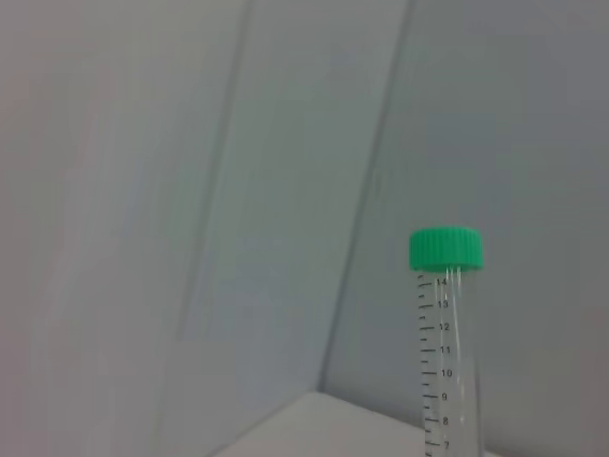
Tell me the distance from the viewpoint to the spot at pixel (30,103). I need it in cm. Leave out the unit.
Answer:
35.2
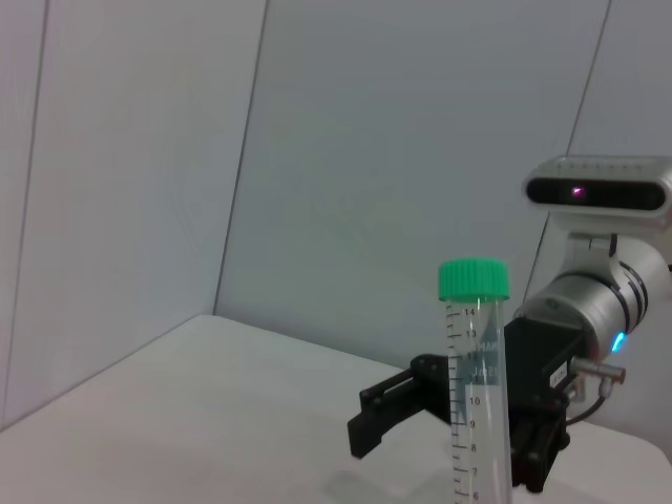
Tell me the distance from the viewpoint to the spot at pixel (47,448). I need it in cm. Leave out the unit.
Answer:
48.8
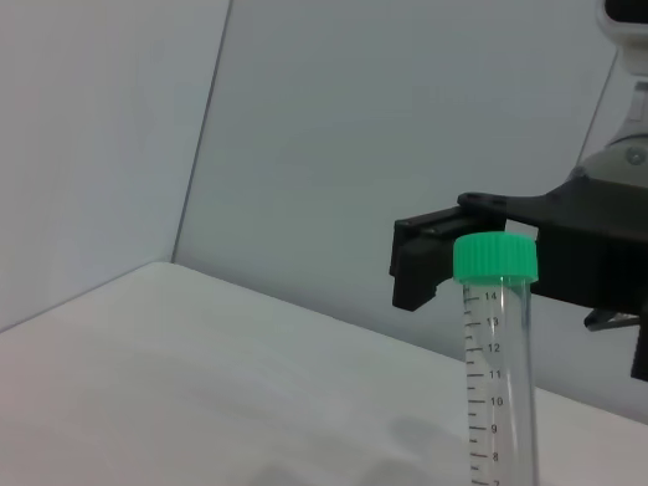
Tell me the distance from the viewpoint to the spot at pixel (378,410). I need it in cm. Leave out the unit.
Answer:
62.9
